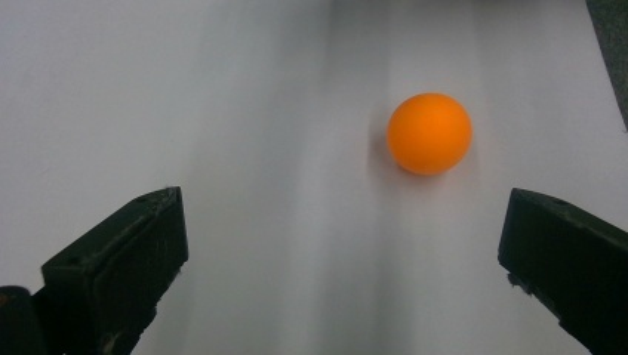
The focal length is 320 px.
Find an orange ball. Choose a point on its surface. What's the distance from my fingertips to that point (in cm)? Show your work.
Where the fingertips would meet: pixel (343, 196), depth ~ 11.2 cm
Orange ball: pixel (430, 130), depth ~ 14.4 cm
Forward = object depth - fingertip depth = 14.4 - 11.2 = 3.2 cm
Right of the fingertips ~ 4.2 cm
Down from the fingertips ~ -2.7 cm
Distance = sqrt(forward**2 + right**2 + down**2) = sqrt(3.2**2 + 4.2**2 + (-2.7)**2) = 5.9 cm
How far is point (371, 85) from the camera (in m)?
0.20
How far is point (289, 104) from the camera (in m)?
0.20
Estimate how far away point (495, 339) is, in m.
0.14
